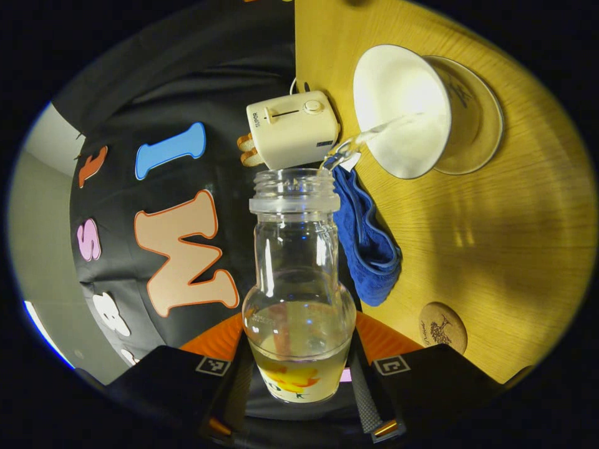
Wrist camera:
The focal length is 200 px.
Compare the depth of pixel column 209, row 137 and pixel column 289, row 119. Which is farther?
pixel column 209, row 137
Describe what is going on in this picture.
Clear liquid pours from a tilted white cup toward a clear bottle held by a gripper, with a cream toaster, a blue cloth and colourful letters on black fabric nearby.
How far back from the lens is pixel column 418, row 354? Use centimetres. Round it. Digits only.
6
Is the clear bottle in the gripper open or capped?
Open, with no cap
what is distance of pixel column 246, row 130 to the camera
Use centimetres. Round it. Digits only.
59
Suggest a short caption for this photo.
Pouring liquid into a gripped bottle
